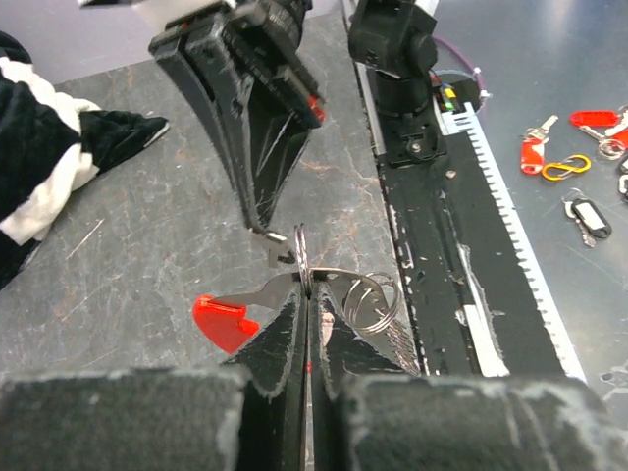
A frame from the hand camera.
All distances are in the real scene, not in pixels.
How far does pixel (568, 80) sit from pixel (259, 275)? Reply in plain English.
From pixel (259, 275) to pixel (568, 80) it is 44.7 centimetres.
How far away from the viewer does pixel (158, 326) sit? Reply in plain English.
As far as I can tell, pixel (158, 326) is 46.5 centimetres from the camera.
Which is farther out, pixel (434, 372) or pixel (175, 424)? Reply in plain English.
Of pixel (434, 372) and pixel (175, 424), the camera is farther from pixel (434, 372).
How far into the scene is pixel (259, 275), counting from the camera? Reply in plain English.
The z-distance from the camera to pixel (259, 275) is 47.1 centimetres.
Tell me the distance between the camera and pixel (342, 148). Reply in plain English.
Along the camera's viewing axis, pixel (342, 148) is 54.5 centimetres out.
Pixel (568, 80) or pixel (227, 47), which one's closer? Reply in plain English.
Between pixel (227, 47) and pixel (568, 80), the one that comes first in depth is pixel (227, 47).
How much distance lies between pixel (175, 424) and pixel (158, 326), point to point? Reply in plain English.
The segment joining pixel (175, 424) and pixel (158, 326) has a length of 47.0 centimetres.
